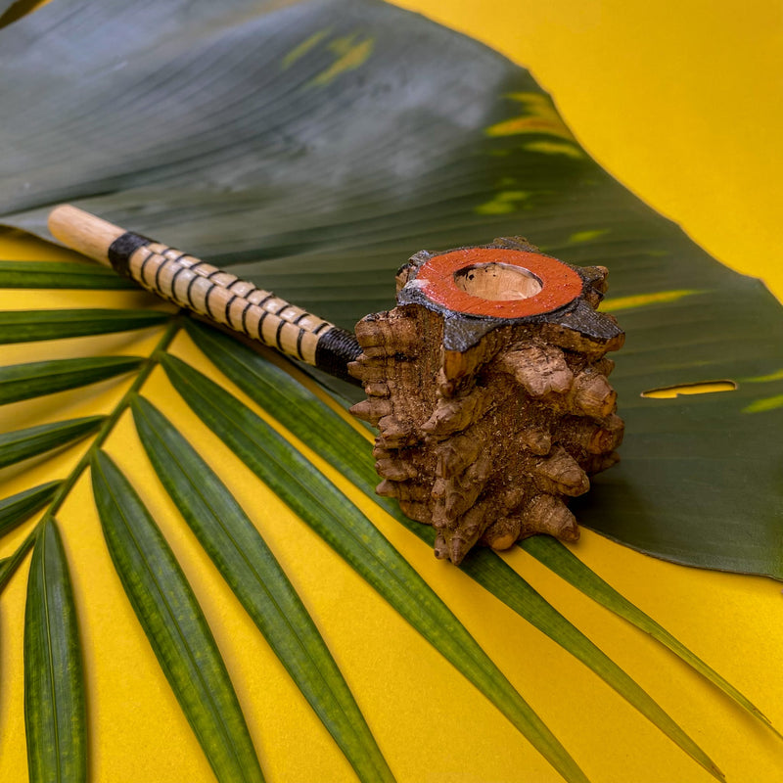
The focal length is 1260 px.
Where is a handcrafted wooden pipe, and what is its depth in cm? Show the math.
Pixel: (437, 373)
Endpoints: (53, 216), (617, 443)
Size in pixels = √((617 − 53)² + (443 − 216)²) = 608 px
Actual size ≈ 14.0 cm
Depth = focal length × actual size ÷ size in pixels = 1260 × 14.0 ÷ 608 = 29.0 cm
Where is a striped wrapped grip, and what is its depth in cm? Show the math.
Pixel: (214, 292)
Endpoints: (50, 218), (352, 359)
Size in pixels = √((352 − 50)² + (359 − 218)²) = 333 px
Actual size ≈ 9.2 cm
Depth = focal length × actual size ÷ size in pixels = 1260 × 9.2 ÷ 333 = 34.8 cm
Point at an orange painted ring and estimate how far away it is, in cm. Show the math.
Pixel: (473, 304)
Endpoints: (416, 277), (582, 287)
Size in pixels = √((582 − 416)² + (287 − 277)²) = 166 px
Actual size ≈ 3.8 cm
Depth = focal length × actual size ÷ size in pixels = 1260 × 3.8 ÷ 166 = 28.8 cm
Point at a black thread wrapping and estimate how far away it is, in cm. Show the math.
Pixel: (337, 352)
Endpoints: (335, 326), (340, 377)
Size in pixels = √((340 − 335)² + (377 − 326)²) = 51 px
Actual size ≈ 1.3 cm
Depth = focal length × actual size ÷ size in pixels = 1260 × 1.3 ÷ 51 = 32.1 cm
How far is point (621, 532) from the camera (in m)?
0.298
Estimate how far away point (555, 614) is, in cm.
28.1
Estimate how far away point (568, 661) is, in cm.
27.7
